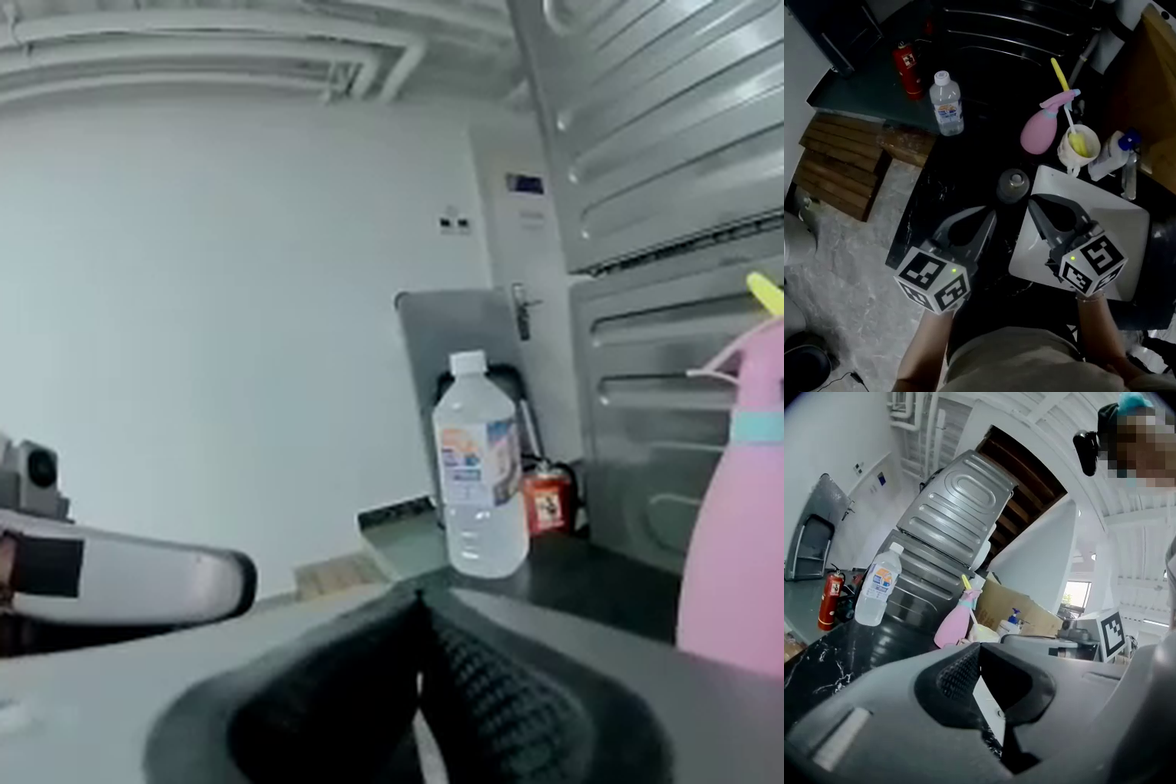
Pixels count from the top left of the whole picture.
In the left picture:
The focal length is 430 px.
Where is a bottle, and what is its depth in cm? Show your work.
Location: (479, 473)
Opposite edges: (435, 470), (518, 461)
Apparent span = √((518 - 435)² + (470 - 461)²) = 83 px
Physical span ≈ 7.3 cm
Depth = focal length × physical span / apparent span = 430 × 7.3 / 83 = 37.8 cm
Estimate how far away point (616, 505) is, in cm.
68.0
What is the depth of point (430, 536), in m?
1.85
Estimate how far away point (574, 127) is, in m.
0.63
